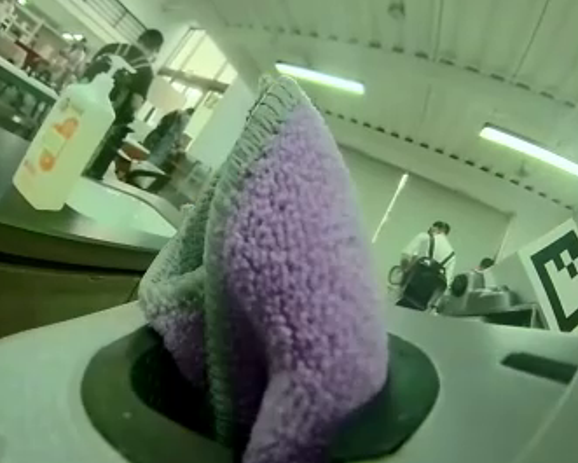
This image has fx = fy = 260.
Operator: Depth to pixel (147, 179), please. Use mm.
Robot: 2575 millimetres
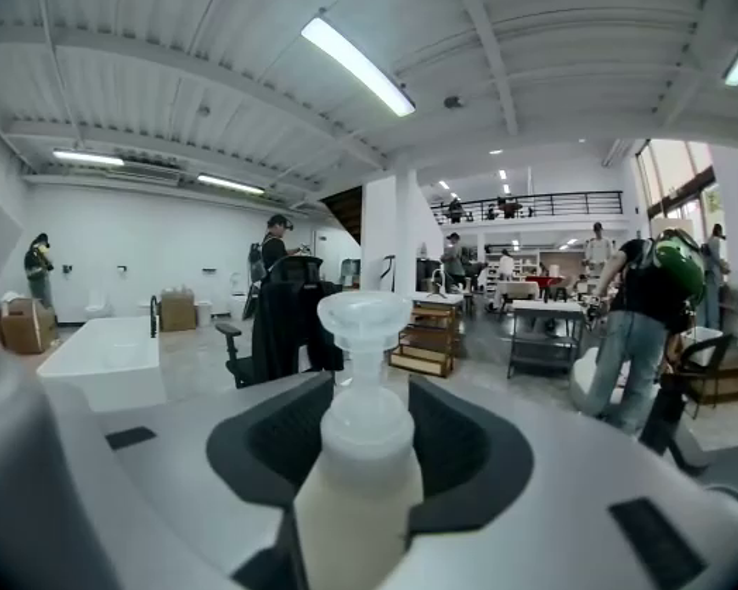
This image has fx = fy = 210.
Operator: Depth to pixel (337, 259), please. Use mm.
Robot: 6341 millimetres
